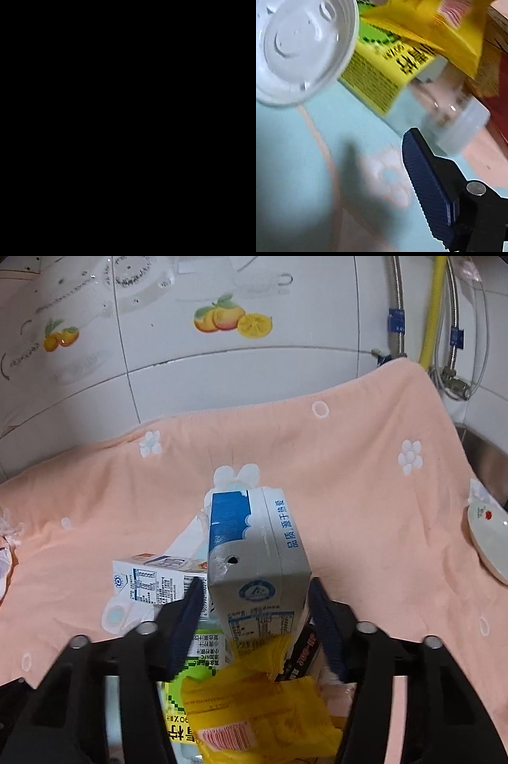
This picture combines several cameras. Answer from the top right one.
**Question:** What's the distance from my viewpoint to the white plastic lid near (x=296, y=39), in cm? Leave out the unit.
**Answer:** 16.8

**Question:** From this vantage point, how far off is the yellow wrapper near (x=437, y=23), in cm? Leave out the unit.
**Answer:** 15.9

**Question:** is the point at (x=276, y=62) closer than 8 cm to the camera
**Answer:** no

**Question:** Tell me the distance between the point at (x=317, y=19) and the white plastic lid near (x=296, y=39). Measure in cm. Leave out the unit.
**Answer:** 2.0

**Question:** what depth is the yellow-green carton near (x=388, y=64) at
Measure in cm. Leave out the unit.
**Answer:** 16.2

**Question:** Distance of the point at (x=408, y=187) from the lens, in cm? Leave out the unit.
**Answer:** 17.1

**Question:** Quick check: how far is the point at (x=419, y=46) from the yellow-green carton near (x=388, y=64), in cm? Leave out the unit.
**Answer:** 3.0

